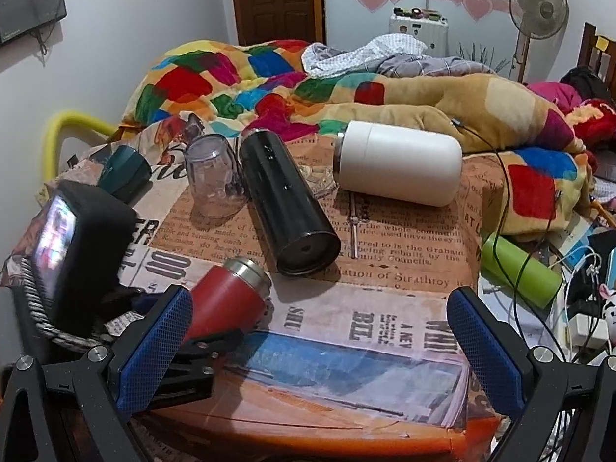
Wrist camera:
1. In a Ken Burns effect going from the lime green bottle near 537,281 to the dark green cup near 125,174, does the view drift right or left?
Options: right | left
left
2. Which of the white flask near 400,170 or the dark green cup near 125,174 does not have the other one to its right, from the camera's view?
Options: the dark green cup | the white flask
the white flask
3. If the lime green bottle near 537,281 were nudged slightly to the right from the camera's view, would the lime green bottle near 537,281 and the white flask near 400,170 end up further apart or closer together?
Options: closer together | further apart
further apart
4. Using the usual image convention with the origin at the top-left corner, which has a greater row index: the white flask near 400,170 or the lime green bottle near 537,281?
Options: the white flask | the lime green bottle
the lime green bottle
